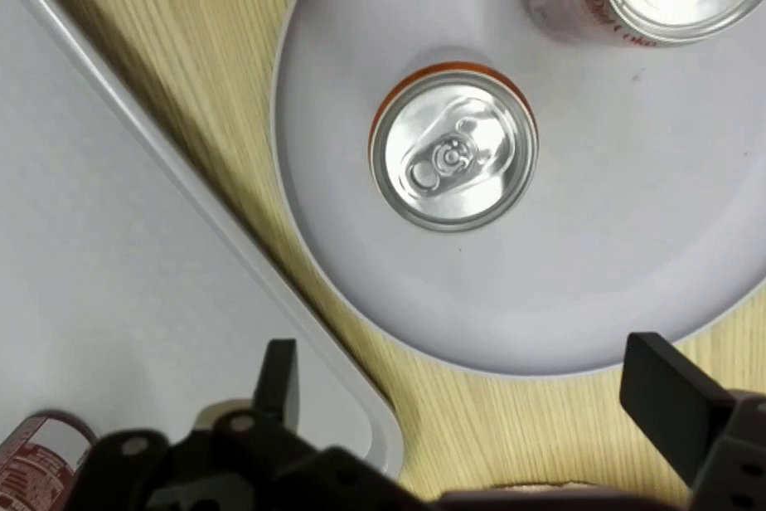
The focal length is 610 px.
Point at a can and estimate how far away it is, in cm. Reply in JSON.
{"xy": [453, 125], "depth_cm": 19.6}
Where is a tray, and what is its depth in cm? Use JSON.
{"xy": [700, 131], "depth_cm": 28.6}
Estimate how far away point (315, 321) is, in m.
0.33
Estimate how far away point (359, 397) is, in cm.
35.3
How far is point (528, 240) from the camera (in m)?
0.32
